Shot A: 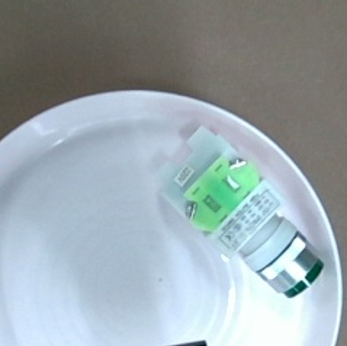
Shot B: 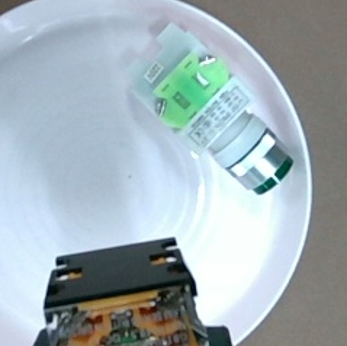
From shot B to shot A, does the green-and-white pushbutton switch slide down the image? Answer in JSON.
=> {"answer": "yes"}
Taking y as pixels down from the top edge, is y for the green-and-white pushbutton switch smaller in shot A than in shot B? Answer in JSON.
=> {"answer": "no"}
